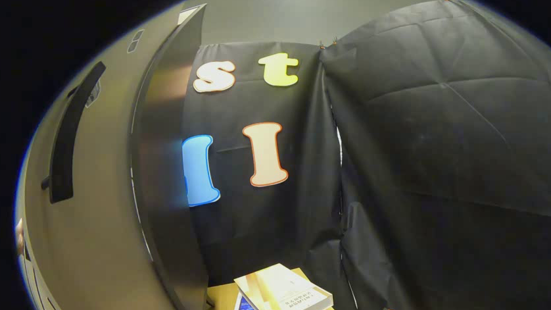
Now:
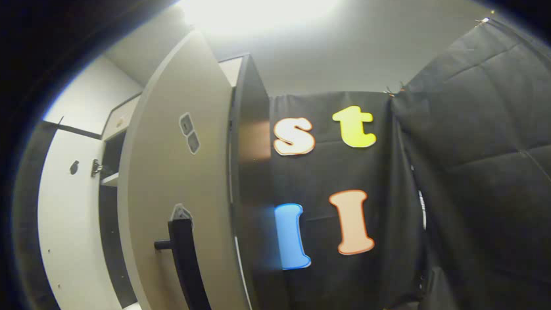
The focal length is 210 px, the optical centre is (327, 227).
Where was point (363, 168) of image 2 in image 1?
[280, 104]
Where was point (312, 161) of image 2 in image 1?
[229, 97]
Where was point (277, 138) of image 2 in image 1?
[197, 78]
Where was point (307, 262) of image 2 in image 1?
[216, 196]
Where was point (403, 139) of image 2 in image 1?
[325, 82]
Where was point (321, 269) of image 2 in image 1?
[232, 205]
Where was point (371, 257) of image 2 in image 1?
[286, 190]
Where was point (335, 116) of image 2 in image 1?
[260, 60]
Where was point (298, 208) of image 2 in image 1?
[208, 139]
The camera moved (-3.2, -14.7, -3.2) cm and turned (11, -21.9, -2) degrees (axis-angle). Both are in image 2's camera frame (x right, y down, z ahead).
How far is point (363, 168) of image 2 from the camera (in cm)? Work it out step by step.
Same point in image 1: (280, 104)
Lens distortion: too large to triangulate
Depth ≈ 89.2 cm
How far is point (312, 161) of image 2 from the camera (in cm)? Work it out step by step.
Same point in image 1: (229, 97)
Lens distortion: too large to triangulate
Depth ≈ 86.1 cm
